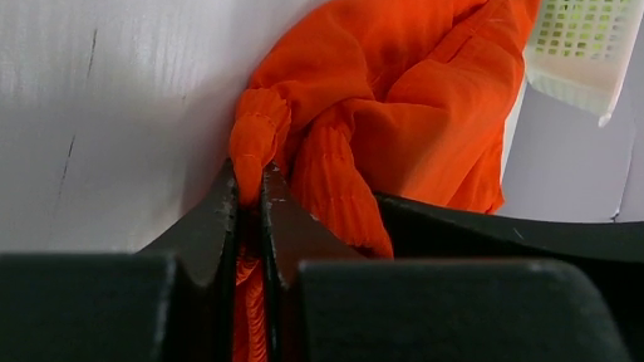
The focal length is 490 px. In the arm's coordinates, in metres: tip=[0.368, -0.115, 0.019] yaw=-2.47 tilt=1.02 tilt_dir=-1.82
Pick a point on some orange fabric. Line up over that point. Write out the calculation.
Orange fabric: at (419, 112)
Going straight down, the gripper lands at: (218, 158)
Gap right in the image ~ 0.087 m
Gap up in the image ~ -0.003 m
Image right, in the arm's axes = (cos(yaw), sin(yaw)) = (cos(-2.47), sin(-2.47)) = (-0.783, -0.622)
Image up, in the arm's axes = (-sin(yaw), cos(yaw)) = (0.622, -0.783)
Move = gap right * image right + gap up * image up = 0.087 * (-0.783, -0.622) + (-0.003) * (0.622, -0.783) = (-0.070, -0.052) m
Target = tip + move = (0.368, -0.115) + (-0.070, -0.052) = (0.298, -0.167) m
Length of the move = sqrt((-0.070)**2 + (-0.052)**2) = 0.087 m
Lined up already (within 0.02 m)? 0.087 >= 0.02, so no
